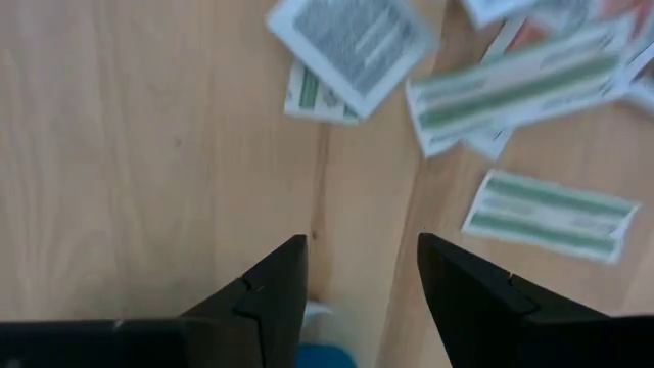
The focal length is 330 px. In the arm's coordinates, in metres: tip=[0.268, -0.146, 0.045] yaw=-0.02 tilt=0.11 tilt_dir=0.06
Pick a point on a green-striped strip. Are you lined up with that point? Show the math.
Green-striped strip: pixel (439, 118)
Spot straight below the gripper: (339, 190)
Error right in the picture ≈ 0.045 m
Error up in the picture ≈ 0.034 m
Picture right, in the arm's axes = (cos(yaw), sin(yaw)) = (cos(-0.02), sin(-0.02)) = (1.000, -0.020)
Picture up, in the arm's axes = (-sin(yaw), cos(yaw)) = (0.020, 1.000)
Move = error right × picture right + error up × picture up = 0.045 × (1.000, -0.020) + 0.034 × (0.020, 1.000) = (0.046, 0.033) m
New position = tip + move = (0.268, -0.146) + (0.046, 0.033) = (0.314, -0.113) m
Length of the move = √(0.046² + 0.033²) = 0.057 m
Lined up (within 0.02 m)? 0.057 ≥ 0.02, so no
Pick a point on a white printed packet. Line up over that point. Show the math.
White printed packet: pixel (573, 221)
Spot straight below the gripper: (339, 190)
Error right in the picture ≈ 0.124 m
Error up in the picture ≈ -0.022 m
Picture right, in the arm's axes = (cos(yaw), sin(yaw)) = (cos(-0.02), sin(-0.02)) = (1.000, -0.020)
Picture up, in the arm's axes = (-sin(yaw), cos(yaw)) = (0.020, 1.000)
Move = error right × picture right + error up × picture up = 0.124 × (1.000, -0.020) + (-0.022) × (0.020, 1.000) = (0.124, -0.024) m
New position = tip + move = (0.268, -0.146) + (0.124, -0.024) = (0.392, -0.170) m
Length of the move = √(0.124² + (-0.024)²) = 0.126 m
Lined up already (within 0.02 m)? 0.126 ≥ 0.02, so no
